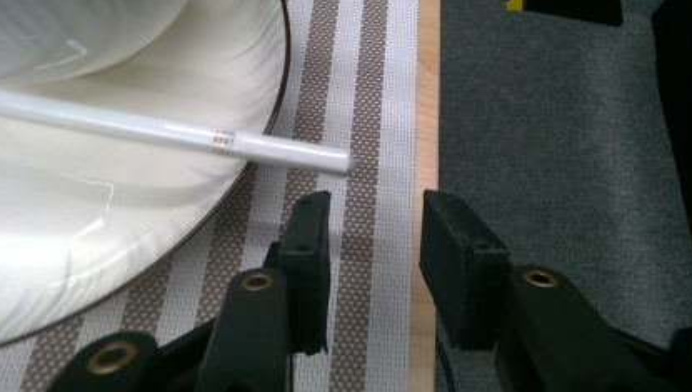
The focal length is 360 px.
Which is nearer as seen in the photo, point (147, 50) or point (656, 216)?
point (147, 50)

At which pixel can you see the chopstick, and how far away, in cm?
(172, 134), 9.6 cm

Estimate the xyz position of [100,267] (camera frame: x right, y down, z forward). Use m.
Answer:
(-0.072, 0.021, 0.106)

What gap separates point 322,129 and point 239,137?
0.171ft

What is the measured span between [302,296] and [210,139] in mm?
50

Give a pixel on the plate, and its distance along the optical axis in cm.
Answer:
(94, 237), 11.3 cm

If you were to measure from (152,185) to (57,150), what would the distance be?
0.036 m

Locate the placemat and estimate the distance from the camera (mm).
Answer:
[361,102], 149 mm

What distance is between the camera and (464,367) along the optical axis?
755 mm

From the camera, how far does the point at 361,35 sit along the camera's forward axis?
0.525ft

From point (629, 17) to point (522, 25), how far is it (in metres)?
0.352

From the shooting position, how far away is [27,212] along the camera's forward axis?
0.115 m

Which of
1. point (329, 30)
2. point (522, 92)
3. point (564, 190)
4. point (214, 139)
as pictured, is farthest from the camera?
point (522, 92)

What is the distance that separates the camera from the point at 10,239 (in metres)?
0.112

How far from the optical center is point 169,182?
12.1 cm

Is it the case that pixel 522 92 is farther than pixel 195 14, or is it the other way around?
pixel 522 92

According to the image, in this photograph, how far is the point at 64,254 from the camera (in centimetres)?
11.0

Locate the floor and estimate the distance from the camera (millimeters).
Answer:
(559, 120), 916 millimeters

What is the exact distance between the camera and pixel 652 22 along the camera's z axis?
1.067m

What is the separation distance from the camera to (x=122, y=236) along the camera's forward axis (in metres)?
0.113

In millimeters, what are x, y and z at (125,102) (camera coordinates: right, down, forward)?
(-79, -34, 130)
